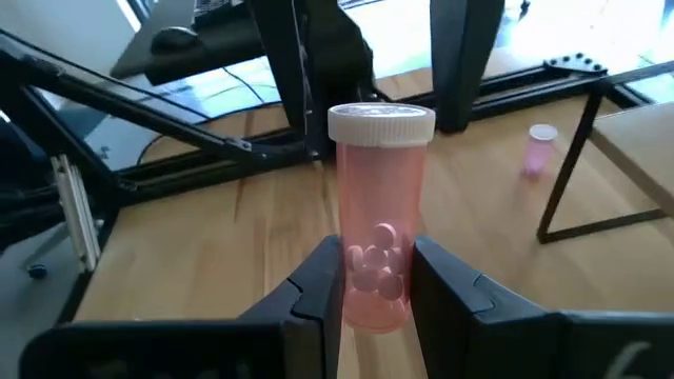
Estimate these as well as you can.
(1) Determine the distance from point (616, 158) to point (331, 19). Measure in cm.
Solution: Best guess: 31.0 centimeters.
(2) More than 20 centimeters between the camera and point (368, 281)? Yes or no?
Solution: No
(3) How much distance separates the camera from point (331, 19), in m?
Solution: The camera is 0.390 meters from point (331, 19).
